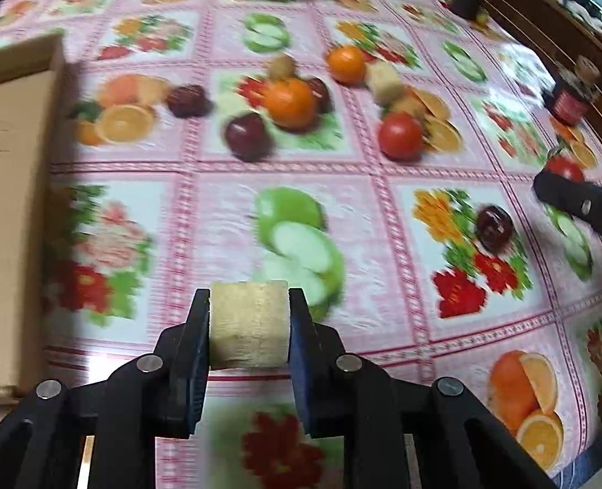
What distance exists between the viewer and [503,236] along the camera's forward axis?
0.189 m

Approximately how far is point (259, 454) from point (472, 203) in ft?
0.679

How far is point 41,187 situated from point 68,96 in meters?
0.119

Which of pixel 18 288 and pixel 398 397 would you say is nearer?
pixel 398 397

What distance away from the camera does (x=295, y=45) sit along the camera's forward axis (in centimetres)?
28.5

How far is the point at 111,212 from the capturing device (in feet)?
0.561

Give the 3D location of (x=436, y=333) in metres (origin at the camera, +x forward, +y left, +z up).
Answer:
(0.169, -0.075, -0.049)

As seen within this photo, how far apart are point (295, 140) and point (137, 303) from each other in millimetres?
146

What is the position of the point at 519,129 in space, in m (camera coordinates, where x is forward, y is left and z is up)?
(0.288, -0.236, 0.110)

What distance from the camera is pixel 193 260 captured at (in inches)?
6.61

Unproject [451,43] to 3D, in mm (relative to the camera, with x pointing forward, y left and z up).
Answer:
(357, -210, 254)

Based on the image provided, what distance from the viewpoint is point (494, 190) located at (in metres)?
0.235

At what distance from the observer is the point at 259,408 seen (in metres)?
0.138

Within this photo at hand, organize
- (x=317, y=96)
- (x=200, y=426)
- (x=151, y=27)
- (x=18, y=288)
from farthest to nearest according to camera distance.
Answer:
(x=151, y=27), (x=317, y=96), (x=200, y=426), (x=18, y=288)

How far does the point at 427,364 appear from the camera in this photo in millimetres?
160

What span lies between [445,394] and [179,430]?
0.063m

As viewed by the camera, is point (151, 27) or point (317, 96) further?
point (151, 27)

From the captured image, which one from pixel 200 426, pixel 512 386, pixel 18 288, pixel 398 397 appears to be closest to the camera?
pixel 398 397

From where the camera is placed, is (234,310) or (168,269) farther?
(168,269)

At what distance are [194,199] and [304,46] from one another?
0.205 m

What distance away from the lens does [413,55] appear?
0.319 meters

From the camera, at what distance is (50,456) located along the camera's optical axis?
0.043 meters

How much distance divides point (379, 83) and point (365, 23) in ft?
0.528
